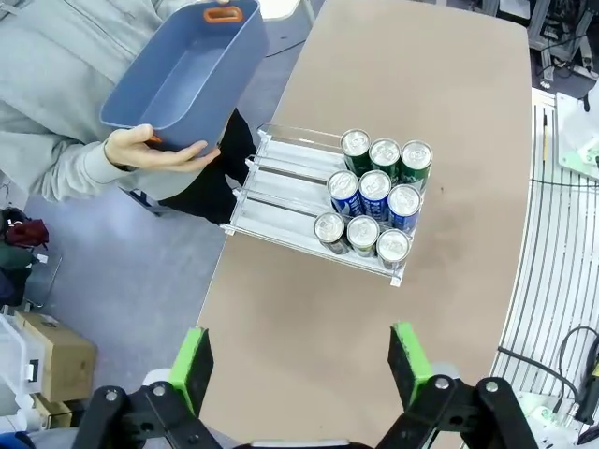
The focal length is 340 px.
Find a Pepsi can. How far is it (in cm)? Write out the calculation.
Pixel: (342, 184)
Endpoints: (330, 195), (358, 192)
Size in the image = sqrt((358 - 330)^2 + (195 - 192)^2) = 28 px
True size: about 4.5 cm
Depth = focal length * true size / size in the image = 340 * 4.5 / 28 = 54.6 cm
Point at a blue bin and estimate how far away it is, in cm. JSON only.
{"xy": [185, 81], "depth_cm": 53.9}
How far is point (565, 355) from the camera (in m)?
0.580
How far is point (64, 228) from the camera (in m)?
2.095
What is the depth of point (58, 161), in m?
0.475
